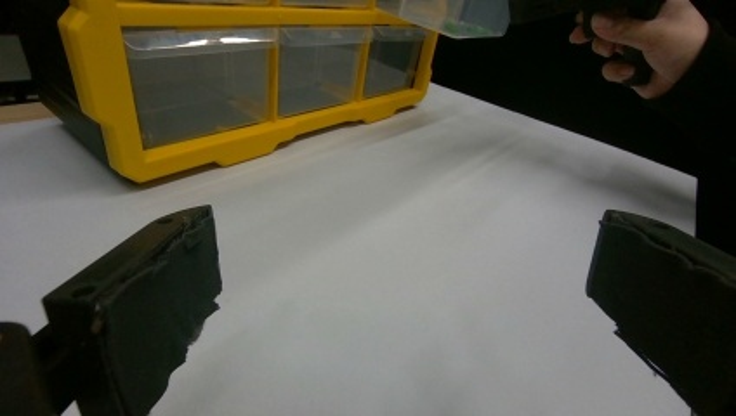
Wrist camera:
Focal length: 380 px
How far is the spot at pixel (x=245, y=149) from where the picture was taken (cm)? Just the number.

32.3

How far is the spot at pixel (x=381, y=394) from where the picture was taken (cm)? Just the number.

17.5

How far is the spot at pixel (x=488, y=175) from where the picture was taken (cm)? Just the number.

38.3

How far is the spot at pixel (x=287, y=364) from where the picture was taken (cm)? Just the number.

17.9

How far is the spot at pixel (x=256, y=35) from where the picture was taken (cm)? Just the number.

28.5

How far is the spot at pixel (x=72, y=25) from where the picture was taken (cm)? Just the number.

19.9

